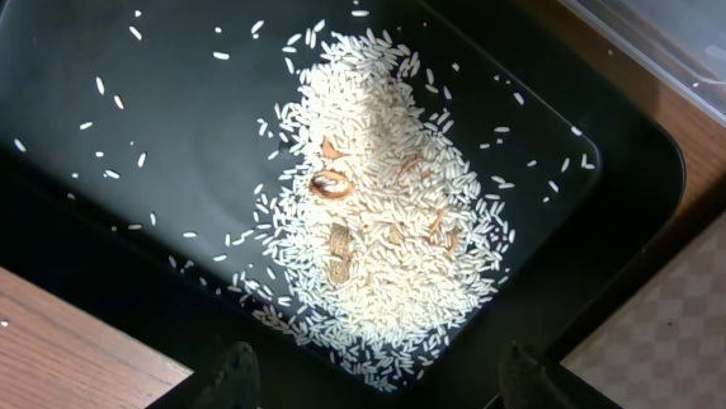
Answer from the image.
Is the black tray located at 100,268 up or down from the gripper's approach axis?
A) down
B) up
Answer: A
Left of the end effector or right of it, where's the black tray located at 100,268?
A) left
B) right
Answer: A
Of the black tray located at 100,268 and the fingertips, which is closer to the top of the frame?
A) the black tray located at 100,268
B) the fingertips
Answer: A
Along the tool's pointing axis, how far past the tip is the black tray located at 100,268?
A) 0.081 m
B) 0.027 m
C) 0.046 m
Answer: A
